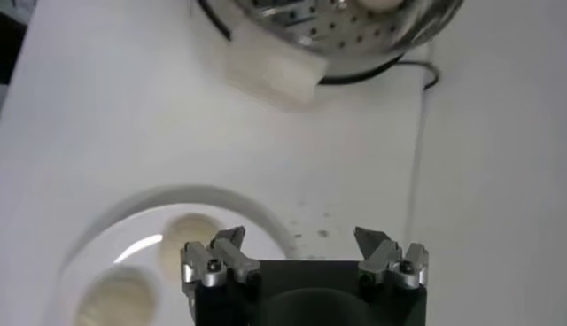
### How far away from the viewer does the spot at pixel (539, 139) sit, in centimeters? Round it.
33 cm

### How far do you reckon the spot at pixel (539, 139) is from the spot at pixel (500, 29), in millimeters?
182 mm

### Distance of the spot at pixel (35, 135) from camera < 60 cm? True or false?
true

